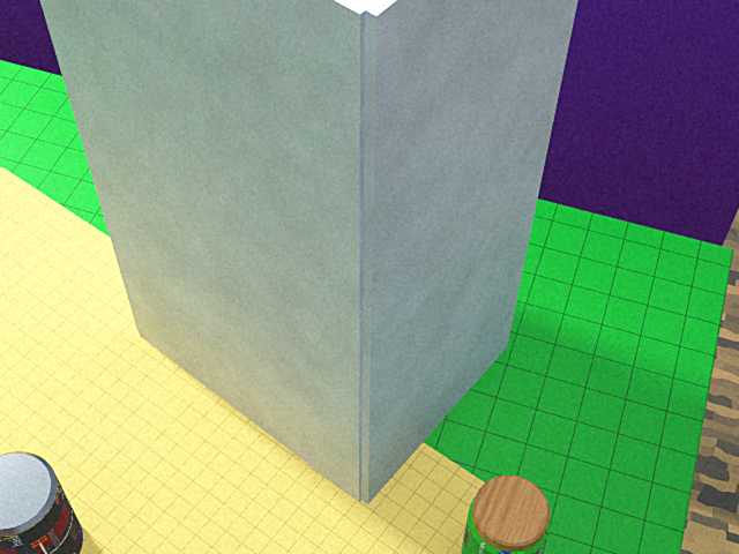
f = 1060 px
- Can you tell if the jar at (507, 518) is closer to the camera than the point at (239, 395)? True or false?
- true
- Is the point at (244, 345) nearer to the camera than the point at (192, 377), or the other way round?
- The point at (244, 345) is closer.
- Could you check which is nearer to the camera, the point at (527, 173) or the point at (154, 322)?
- It looks like the point at (527, 173) is nearer.
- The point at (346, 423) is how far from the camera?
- I'd say 859 millimeters.
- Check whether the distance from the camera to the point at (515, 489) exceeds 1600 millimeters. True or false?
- false
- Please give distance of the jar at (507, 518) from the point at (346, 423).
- Approximately 150 millimeters.
